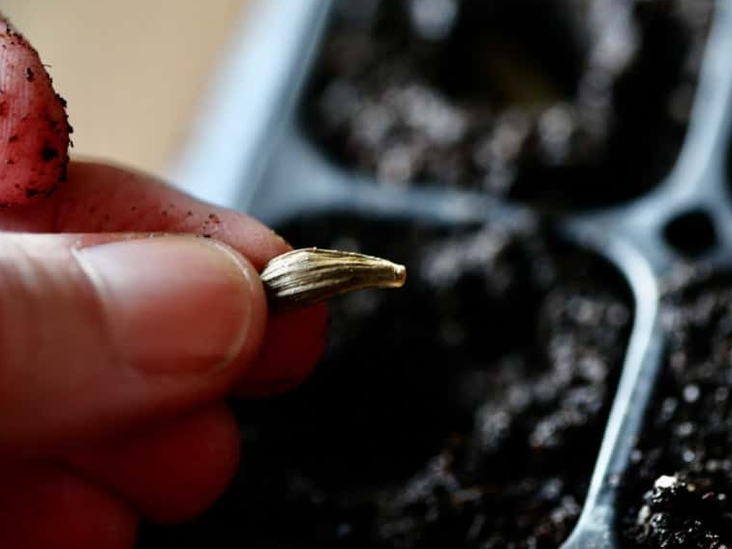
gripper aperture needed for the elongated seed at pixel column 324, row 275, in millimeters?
5 millimeters

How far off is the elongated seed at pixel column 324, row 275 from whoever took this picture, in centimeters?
13.6 centimeters

